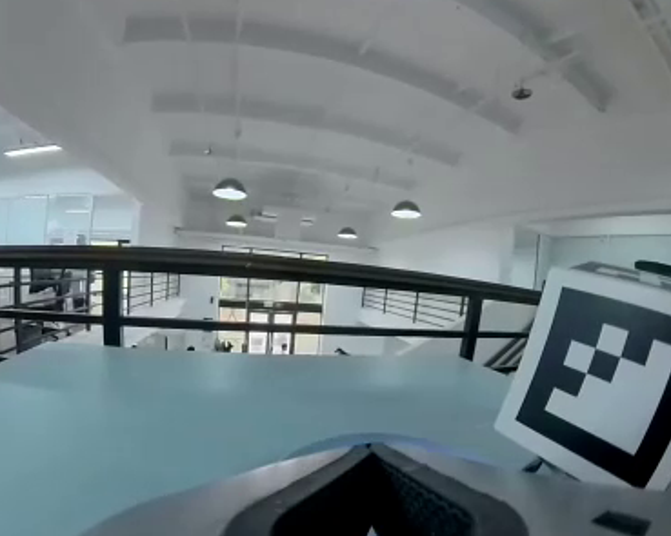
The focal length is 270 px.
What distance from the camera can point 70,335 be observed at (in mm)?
2238

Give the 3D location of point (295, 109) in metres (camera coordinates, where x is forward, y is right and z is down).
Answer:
(4.159, -0.595, -2.580)

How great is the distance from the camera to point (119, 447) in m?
0.203

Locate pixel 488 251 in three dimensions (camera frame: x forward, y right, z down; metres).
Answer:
(4.766, 2.799, -0.354)

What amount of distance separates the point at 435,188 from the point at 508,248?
7.147ft

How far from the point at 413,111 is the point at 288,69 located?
198.7cm

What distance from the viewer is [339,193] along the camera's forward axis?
272.24 inches

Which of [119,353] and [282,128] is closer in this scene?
[119,353]

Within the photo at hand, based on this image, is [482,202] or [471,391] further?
[482,202]

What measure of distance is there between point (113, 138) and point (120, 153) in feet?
1.017

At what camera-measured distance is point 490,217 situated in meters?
4.547

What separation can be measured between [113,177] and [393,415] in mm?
4526

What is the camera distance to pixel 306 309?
23.790 ft

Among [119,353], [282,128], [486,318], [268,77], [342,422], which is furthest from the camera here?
[282,128]

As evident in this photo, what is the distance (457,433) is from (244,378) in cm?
39.0

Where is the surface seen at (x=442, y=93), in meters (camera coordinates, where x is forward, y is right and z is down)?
(3.511, 1.528, -2.479)

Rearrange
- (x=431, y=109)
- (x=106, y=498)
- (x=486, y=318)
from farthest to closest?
(x=431, y=109), (x=486, y=318), (x=106, y=498)

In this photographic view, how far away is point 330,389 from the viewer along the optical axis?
0.484 m

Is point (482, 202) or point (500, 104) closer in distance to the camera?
point (500, 104)

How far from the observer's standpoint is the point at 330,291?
7.335m

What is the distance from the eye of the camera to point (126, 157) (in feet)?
11.030

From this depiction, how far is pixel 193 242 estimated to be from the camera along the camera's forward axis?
20.450ft

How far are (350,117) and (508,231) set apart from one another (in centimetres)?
330.0
